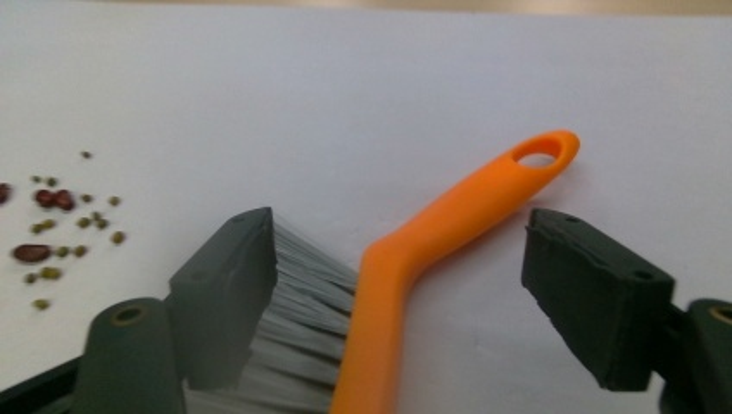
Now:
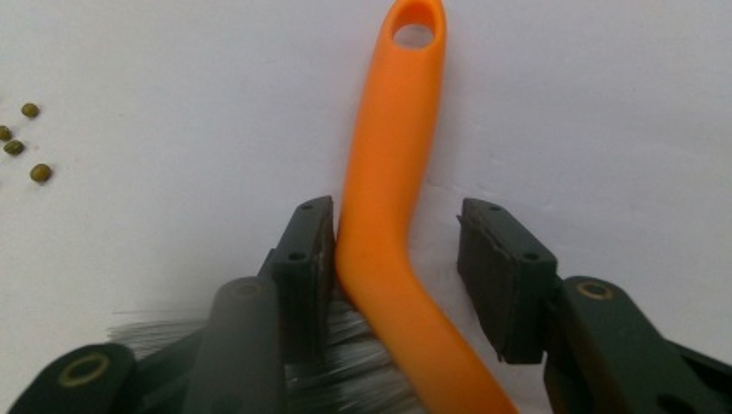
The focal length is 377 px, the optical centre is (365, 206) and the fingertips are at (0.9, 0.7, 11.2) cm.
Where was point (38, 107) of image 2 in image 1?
[120, 199]
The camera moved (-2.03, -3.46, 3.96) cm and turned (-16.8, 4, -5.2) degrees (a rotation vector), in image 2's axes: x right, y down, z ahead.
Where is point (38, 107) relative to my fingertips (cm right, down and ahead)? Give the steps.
Same point in image 1: (120, 199)
Lens distortion: small
Without the rotation = (120, 199) rotated by (16.8, -4, 5.2) degrees = (71, 54)
Parallax in y = 54 - 107 = -53 px
Pixels from centre = 54 - 206 = -152 px
Depth = (focal length * move down - pixels from centre * move ahead) / parallax = (377 * (-3.46) - (-152) * 3.96) / (-53) = (-1304.42 - (-601.92)) / (-53) = -702.5 / (-53) = 13.3 cm
Right of the camera ~ -11.7 cm
Down from the camera ~ -3.5 cm
Offset = (right, down, depth) - fingertips = (-11.7, -3.5, 13.3) - (0.9, 0.7, 11.2) = (-12.6, -4.2, 2.1) cm
Would closing now pinch that exact spot? no
